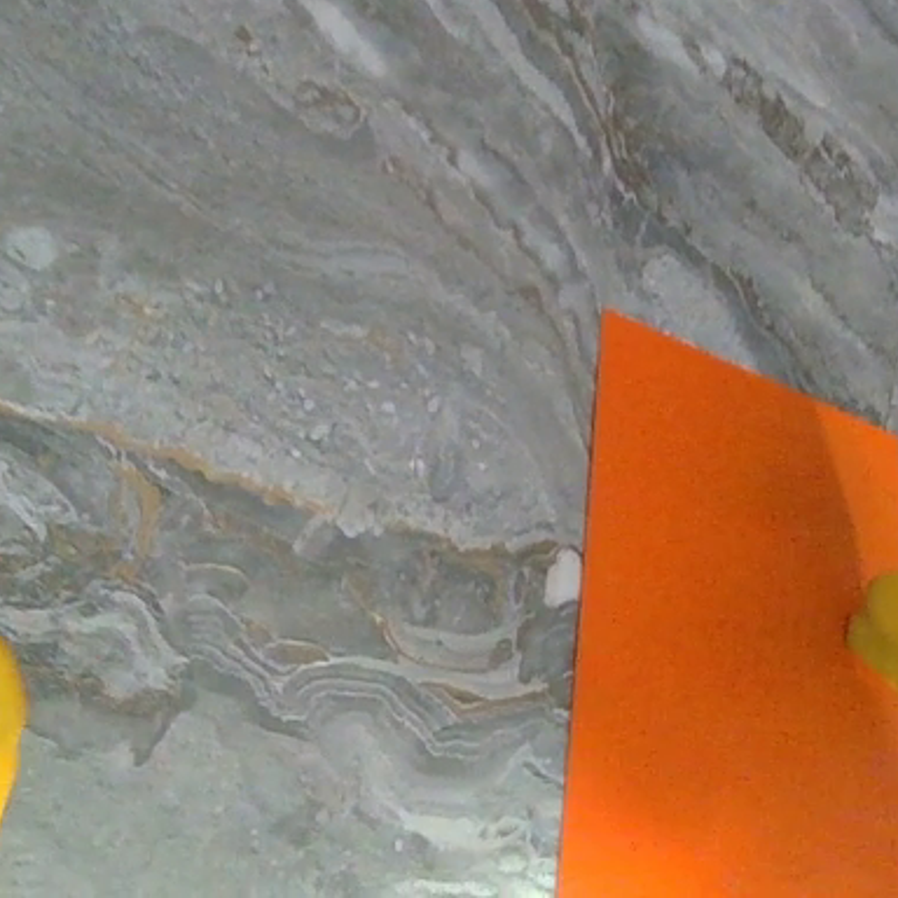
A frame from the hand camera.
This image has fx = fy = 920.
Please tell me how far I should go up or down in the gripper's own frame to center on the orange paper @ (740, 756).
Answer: 195 millimeters down
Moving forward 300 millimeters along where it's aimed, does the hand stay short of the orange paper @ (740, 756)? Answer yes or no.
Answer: No
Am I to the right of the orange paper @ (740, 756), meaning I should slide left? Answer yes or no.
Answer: No
